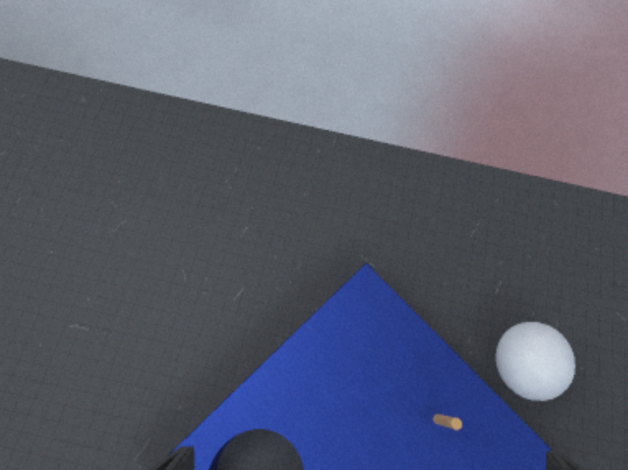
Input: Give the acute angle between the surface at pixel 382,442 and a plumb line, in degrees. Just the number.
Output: 90
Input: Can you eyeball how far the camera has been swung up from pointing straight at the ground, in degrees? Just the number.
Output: 16
